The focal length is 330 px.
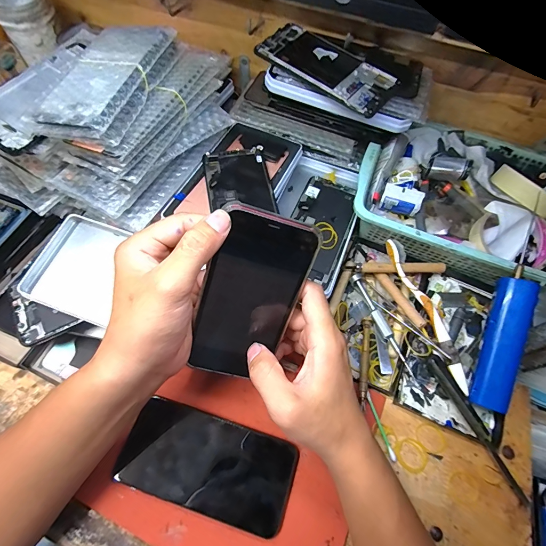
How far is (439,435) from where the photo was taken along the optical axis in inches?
13.07

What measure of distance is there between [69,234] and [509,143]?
54.9 centimetres

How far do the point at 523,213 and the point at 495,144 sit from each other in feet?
0.375

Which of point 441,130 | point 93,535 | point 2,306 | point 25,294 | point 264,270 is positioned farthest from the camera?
point 441,130

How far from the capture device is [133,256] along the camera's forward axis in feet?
0.744

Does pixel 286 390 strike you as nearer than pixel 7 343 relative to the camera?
Yes

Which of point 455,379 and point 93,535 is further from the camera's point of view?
point 455,379

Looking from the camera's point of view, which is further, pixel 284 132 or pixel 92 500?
pixel 284 132

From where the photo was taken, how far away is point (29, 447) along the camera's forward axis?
22.2 cm

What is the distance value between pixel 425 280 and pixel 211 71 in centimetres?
34.9

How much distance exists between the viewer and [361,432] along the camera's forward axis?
0.805ft

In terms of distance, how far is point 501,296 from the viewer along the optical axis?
332 mm

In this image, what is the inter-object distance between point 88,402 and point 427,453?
31.0cm

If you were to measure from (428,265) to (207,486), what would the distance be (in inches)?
12.92

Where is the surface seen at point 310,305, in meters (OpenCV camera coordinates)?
(0.030, 0.026, 0.259)

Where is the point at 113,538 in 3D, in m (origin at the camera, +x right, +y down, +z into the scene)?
(-0.137, 0.229, 0.282)

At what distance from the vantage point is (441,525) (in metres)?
0.297

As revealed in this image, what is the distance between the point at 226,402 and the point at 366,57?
16.20 inches

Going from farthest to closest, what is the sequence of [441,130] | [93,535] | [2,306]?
[441,130]
[2,306]
[93,535]

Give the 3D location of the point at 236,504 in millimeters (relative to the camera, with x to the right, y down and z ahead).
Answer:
(-32, 203, 288)

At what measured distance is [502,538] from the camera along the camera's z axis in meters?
0.294

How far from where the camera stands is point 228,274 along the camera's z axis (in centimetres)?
25.4

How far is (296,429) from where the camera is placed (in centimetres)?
22.5
